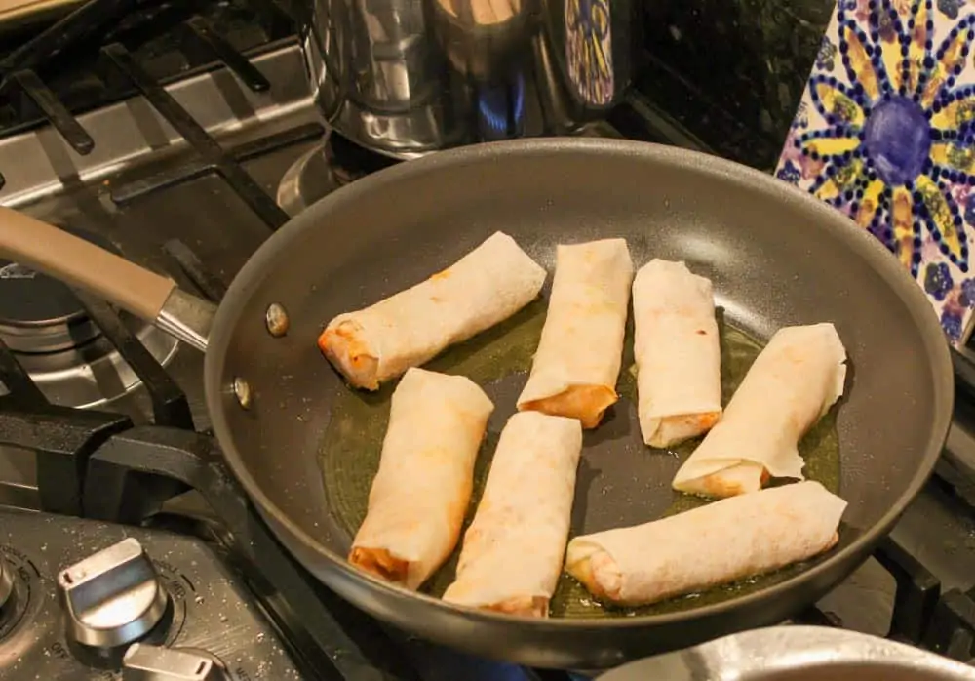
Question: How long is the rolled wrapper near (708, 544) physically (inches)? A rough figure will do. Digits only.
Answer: 4

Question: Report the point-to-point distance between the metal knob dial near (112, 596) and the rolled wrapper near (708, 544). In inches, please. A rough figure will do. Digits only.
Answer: 9

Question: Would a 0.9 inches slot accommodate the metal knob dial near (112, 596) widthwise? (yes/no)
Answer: No

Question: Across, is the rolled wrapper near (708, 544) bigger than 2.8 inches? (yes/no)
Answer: No

